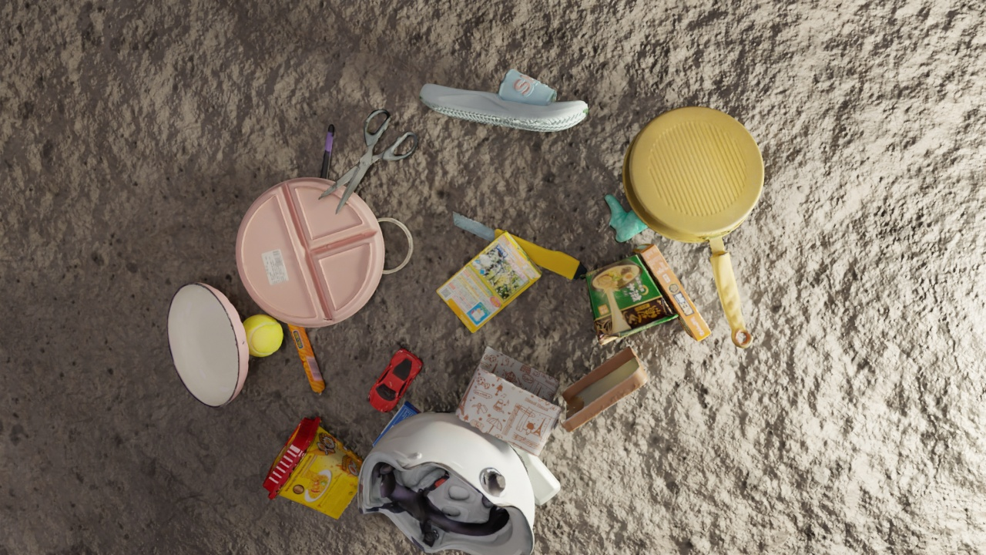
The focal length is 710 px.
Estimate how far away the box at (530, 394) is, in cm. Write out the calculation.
Edges: (469, 381), (646, 382)
Physical size: about 25.1 cm
Size in the image = sqrt((646 - 469)^2 + (382 - 381)^2) = 177 px
Depth = focal length * physical size / size in the image = 710 * 25.1 / 177 = 100.7 cm
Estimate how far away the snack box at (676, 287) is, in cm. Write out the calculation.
Edges: (642, 244), (704, 339)
Physical size: about 16.5 cm
Size in the image = sqrt((704 - 642)^2 + (339 - 244)^2) = 113 px
Depth = focal length * physical size / size in the image = 710 * 16.5 / 113 = 103.7 cm
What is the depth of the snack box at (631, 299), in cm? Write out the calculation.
Edges: (599, 342), (675, 313)
Physical size: about 11.9 cm
Size in the image = sqrt((675 - 599)^2 + (342 - 313)^2) = 81 px
Depth = focal length * physical size / size in the image = 710 * 11.9 / 81 = 104.3 cm
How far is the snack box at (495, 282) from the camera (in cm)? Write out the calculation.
Edges: (454, 313), (524, 252)
Physical size: about 14.0 cm
Size in the image = sqrt((524 - 454)^2 + (313 - 252)^2) = 93 px
Depth = focal length * physical size / size in the image = 710 * 14.0 / 93 = 106.9 cm
